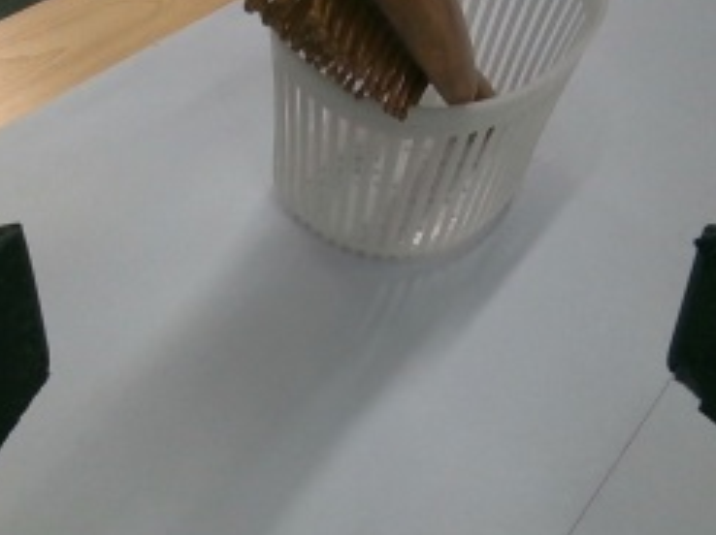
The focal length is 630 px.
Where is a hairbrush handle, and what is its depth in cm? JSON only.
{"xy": [435, 30], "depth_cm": 16.2}
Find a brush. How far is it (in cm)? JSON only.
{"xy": [362, 10], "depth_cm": 15.5}
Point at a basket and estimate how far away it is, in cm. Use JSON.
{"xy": [397, 184], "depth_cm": 23.4}
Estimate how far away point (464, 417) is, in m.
0.24
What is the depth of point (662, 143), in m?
0.33
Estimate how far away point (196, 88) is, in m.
0.32
